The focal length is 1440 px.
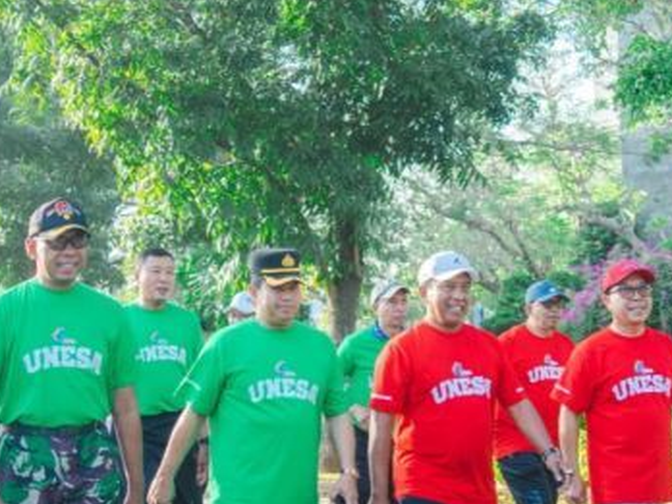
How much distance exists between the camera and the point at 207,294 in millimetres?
18255

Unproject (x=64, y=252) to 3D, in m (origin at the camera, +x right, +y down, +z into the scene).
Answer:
(-1.04, 0.00, 5.61)

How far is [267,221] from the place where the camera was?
46.8 ft

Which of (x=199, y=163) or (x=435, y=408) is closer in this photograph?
(x=435, y=408)

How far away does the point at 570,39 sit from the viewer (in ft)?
76.5

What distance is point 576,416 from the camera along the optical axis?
21.9 feet

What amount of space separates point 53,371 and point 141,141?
8648 millimetres

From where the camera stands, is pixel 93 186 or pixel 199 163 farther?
pixel 93 186

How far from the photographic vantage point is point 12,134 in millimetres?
24046

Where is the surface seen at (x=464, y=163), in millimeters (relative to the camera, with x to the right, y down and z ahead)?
(1329, -916, 14931)

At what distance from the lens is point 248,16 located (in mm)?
13700

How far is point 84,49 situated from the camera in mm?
13895

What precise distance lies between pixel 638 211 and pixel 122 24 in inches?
628

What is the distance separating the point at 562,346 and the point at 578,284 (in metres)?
17.3

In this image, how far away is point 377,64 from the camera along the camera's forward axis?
1362cm

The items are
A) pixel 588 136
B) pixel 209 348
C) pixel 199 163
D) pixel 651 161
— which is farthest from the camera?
pixel 588 136

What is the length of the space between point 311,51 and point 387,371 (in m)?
7.84

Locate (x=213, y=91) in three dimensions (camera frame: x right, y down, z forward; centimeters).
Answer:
(-114, -149, 1363)

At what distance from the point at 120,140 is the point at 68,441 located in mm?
8728

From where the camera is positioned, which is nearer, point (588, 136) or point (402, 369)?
point (402, 369)

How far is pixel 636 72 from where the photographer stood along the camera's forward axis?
33.3ft

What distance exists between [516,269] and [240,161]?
648 inches

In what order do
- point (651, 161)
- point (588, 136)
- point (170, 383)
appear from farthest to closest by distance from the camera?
point (588, 136)
point (651, 161)
point (170, 383)
